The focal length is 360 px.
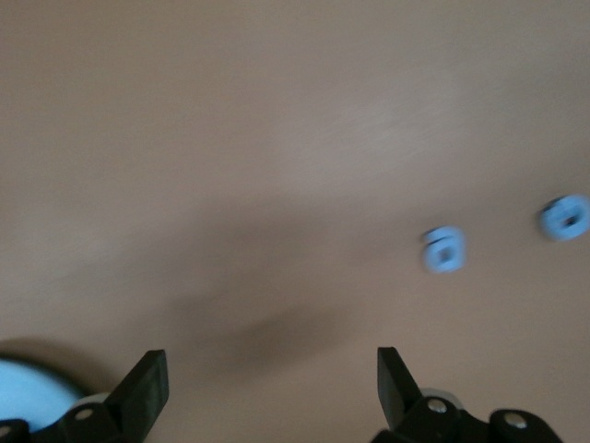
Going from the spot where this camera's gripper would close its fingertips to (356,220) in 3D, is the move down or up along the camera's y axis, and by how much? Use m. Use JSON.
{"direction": "up", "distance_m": 0.062}

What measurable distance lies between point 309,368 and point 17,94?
31.6 centimetres

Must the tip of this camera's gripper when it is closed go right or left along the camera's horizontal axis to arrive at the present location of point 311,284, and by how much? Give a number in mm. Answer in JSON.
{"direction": "right", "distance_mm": 22}

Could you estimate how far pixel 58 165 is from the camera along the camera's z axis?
10.99 inches

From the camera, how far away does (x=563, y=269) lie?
278 mm

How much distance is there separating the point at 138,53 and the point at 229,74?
7.1 centimetres

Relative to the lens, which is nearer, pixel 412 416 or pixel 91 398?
pixel 412 416

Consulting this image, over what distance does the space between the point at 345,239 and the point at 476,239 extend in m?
0.102

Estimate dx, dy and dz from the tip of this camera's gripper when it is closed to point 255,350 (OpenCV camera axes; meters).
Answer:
(-0.023, 0.044, 0.126)

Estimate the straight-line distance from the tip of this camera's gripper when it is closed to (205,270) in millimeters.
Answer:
138

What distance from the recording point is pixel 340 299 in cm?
28.4

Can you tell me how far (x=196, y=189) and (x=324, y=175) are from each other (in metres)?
0.099

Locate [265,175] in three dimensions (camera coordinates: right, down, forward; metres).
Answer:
(-0.024, -0.036, 0.276)

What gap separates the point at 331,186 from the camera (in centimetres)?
27.5

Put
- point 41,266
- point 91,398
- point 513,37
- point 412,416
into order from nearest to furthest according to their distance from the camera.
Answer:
point 412,416 → point 91,398 → point 513,37 → point 41,266

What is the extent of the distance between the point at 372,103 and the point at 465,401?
0.824ft

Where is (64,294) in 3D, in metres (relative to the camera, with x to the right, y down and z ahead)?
(-0.190, 0.059, 0.289)

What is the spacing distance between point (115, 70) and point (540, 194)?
13.36 inches

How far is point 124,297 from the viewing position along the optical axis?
0.947 feet

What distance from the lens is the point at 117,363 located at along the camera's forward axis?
0.965 feet

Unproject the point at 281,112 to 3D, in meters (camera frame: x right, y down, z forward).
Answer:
(-0.012, -0.084, 0.270)

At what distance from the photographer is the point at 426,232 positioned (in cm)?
27.7

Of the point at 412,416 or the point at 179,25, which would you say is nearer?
the point at 412,416

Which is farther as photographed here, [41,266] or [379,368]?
[41,266]

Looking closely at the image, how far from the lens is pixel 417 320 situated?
0.935ft

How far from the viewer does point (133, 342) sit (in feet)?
0.959

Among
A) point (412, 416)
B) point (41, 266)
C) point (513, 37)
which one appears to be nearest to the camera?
point (412, 416)
